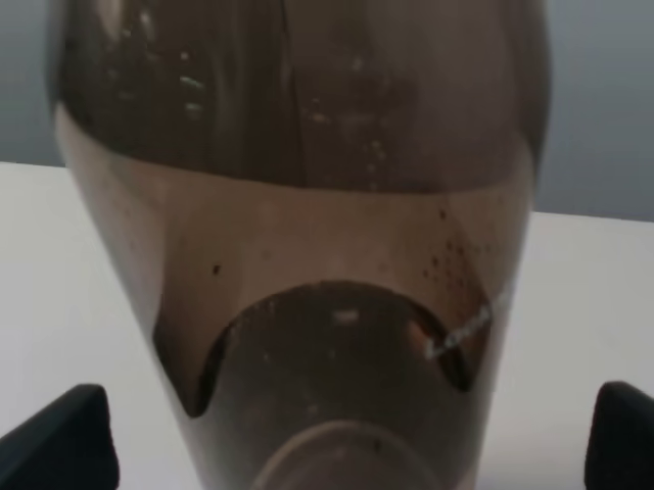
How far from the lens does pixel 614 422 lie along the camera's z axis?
0.350ft

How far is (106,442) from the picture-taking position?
11.7 centimetres

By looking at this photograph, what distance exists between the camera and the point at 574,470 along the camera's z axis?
0.796 feet

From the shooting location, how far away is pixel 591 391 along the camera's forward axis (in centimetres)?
27.3

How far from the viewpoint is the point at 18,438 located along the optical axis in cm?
9.5

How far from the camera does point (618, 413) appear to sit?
0.105m

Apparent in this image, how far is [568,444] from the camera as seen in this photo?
25.2cm

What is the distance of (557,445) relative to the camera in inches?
9.90

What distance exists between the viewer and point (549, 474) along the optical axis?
241 millimetres
